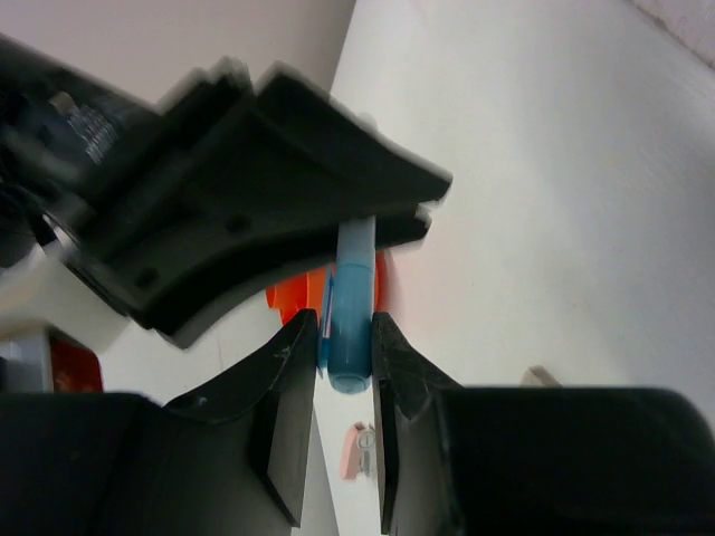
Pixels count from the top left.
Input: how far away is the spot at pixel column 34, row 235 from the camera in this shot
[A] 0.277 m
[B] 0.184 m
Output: B
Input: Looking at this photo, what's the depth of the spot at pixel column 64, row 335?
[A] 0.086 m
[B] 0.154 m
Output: B
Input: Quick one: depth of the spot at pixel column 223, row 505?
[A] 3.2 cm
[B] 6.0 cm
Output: B
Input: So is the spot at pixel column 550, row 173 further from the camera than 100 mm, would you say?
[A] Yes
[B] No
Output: A
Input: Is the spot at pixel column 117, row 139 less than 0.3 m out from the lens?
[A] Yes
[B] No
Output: A
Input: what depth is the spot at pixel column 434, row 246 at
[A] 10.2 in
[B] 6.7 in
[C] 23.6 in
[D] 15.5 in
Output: D
